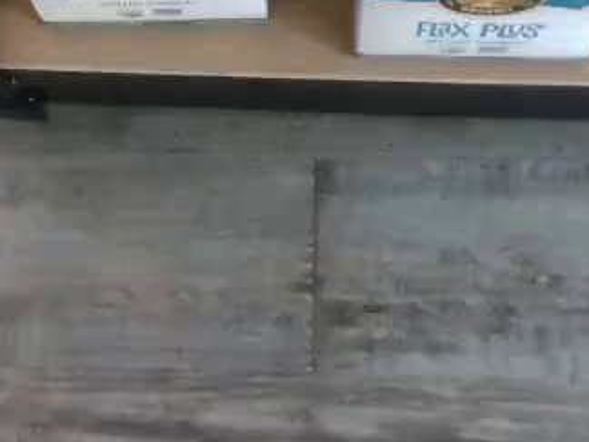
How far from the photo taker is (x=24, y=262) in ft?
2.224

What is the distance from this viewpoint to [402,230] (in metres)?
0.672

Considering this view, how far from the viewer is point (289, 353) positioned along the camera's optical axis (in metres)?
0.661

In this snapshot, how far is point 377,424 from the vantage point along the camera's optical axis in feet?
2.136

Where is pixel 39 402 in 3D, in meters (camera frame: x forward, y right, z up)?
(0.662, -0.156, -0.111)

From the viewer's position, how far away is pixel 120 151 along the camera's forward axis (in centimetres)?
68.9

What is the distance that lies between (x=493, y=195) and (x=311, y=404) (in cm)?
16.9

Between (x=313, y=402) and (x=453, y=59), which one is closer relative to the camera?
(x=453, y=59)

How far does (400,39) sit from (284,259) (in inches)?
6.38

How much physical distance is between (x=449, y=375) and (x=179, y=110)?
0.235 metres

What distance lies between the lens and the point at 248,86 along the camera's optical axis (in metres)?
0.633

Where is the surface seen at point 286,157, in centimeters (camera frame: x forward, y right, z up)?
(68.4, -0.5, 4.0)

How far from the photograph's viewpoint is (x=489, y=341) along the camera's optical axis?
2.157 feet

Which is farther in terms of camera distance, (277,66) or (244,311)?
(244,311)

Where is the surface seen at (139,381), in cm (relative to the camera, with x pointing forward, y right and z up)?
(66.2, -9.5, -9.8)

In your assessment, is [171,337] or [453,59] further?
[171,337]

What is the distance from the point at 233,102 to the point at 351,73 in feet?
0.301

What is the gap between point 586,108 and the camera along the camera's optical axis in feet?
2.132

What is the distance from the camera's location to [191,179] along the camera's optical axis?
2.243ft

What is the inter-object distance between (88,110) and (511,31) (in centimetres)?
27.5

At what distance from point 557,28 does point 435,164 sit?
14.2 cm
